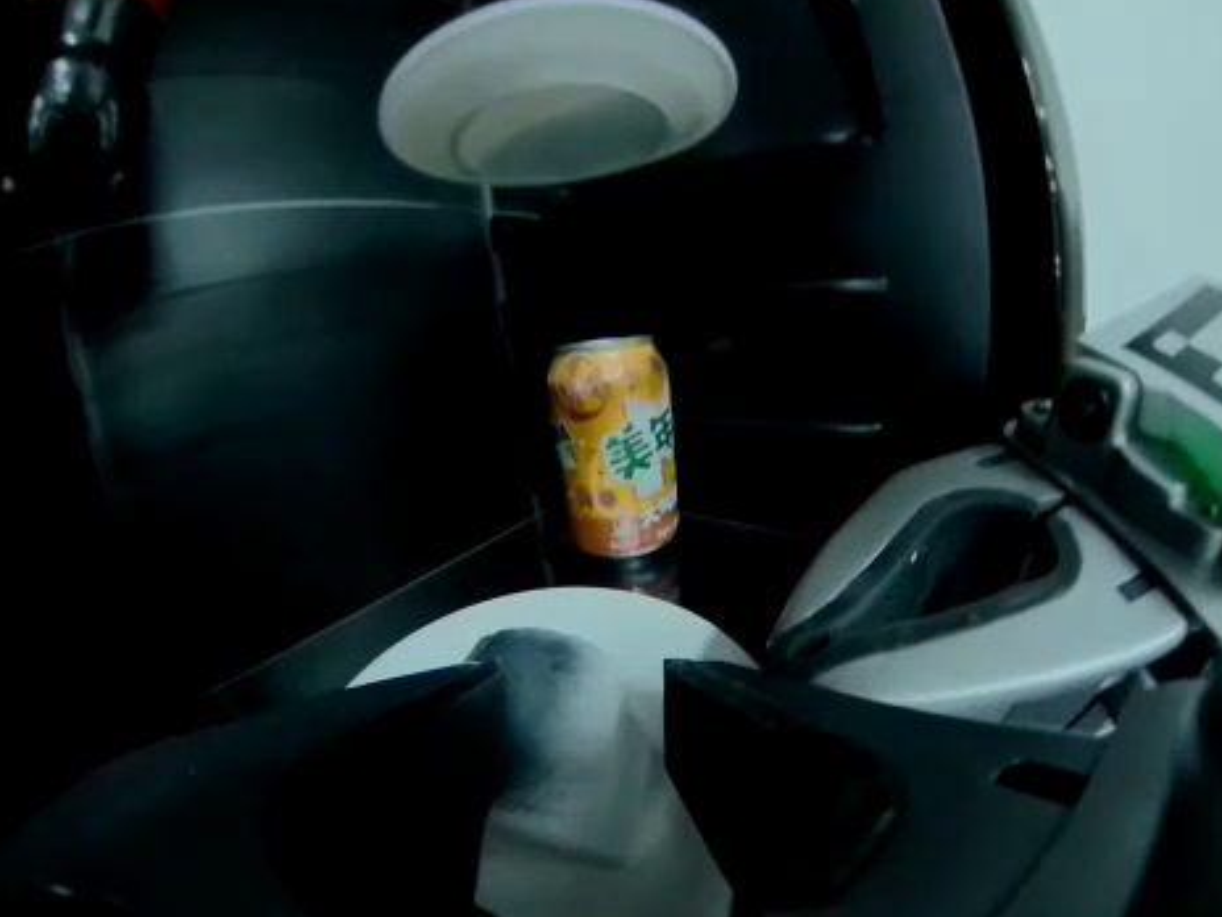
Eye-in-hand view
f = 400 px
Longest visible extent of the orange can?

114 millimetres

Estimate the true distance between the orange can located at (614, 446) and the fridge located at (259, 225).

234 millimetres

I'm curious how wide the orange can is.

60 millimetres

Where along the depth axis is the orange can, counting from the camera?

191 millimetres

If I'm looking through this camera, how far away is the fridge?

161 millimetres

